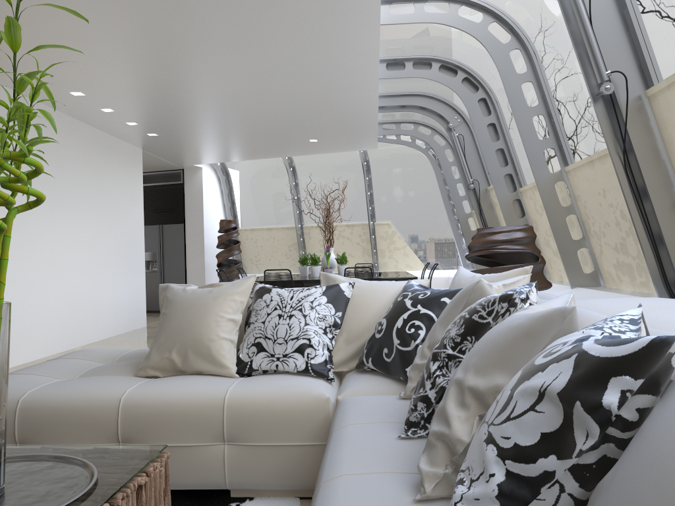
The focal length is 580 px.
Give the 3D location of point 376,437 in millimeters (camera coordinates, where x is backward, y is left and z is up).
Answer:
(-1795, -120, -566)

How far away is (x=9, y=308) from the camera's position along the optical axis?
62.9 inches

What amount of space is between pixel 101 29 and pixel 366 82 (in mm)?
2694

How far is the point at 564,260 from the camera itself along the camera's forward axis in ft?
16.1

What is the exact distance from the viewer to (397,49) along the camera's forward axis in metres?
6.27

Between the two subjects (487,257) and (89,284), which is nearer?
(487,257)

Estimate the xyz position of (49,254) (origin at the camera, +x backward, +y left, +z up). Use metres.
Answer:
(-6.77, 3.34, -0.02)

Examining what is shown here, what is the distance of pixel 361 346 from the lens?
2899 mm

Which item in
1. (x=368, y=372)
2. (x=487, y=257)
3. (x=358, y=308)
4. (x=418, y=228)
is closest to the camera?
(x=368, y=372)

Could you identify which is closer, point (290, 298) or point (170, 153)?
point (290, 298)

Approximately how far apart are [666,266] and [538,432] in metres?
2.93

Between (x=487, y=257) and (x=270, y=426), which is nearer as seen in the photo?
(x=270, y=426)

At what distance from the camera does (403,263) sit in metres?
11.8

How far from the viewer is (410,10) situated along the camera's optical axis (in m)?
5.28

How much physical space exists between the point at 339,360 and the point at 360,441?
1130 millimetres

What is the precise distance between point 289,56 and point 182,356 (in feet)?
11.3

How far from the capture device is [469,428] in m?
1.33

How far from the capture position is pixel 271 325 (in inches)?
112

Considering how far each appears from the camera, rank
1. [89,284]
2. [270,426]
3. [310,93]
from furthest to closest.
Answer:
[89,284]
[310,93]
[270,426]

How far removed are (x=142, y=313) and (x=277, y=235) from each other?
12.5 feet

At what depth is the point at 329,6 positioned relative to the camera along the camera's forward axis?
4.33 m

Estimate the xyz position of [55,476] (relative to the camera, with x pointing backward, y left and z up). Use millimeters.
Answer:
(-1703, 821, -652)

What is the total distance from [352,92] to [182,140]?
348 cm
